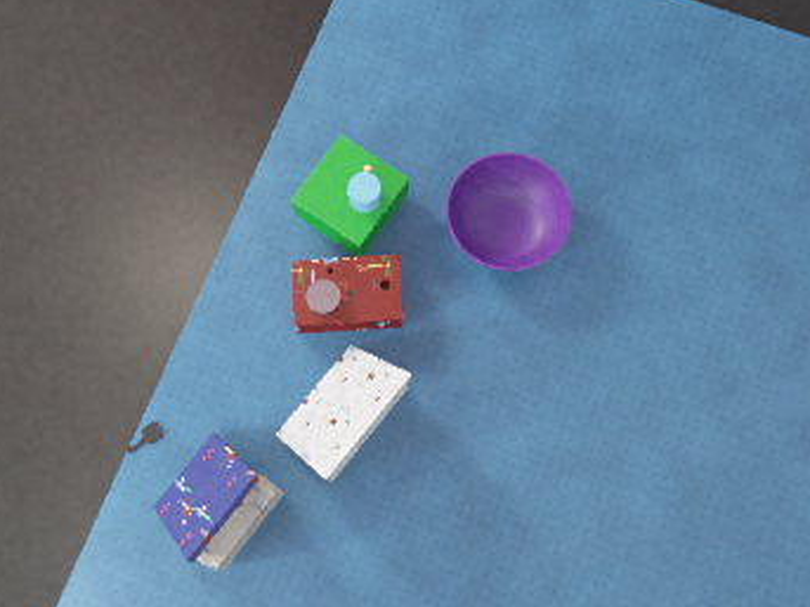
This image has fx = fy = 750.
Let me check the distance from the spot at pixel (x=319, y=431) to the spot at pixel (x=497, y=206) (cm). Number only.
31.6
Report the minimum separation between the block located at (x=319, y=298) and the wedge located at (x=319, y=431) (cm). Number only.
1.6
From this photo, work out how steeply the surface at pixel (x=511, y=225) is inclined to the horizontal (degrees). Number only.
0
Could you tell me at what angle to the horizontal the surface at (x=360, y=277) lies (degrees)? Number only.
0
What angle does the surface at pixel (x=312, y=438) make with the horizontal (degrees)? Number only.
54
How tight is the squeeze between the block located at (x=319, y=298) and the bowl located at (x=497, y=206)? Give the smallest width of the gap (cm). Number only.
5.7
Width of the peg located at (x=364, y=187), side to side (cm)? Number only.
3.3
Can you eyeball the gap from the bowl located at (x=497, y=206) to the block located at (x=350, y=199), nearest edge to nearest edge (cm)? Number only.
4.4
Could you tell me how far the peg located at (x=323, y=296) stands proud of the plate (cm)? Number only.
1.4
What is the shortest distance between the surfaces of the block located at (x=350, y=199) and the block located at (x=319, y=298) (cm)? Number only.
1.0
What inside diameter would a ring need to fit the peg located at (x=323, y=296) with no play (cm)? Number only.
3.5
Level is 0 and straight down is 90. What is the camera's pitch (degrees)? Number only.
75
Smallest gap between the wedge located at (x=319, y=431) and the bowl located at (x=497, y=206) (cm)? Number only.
14.1
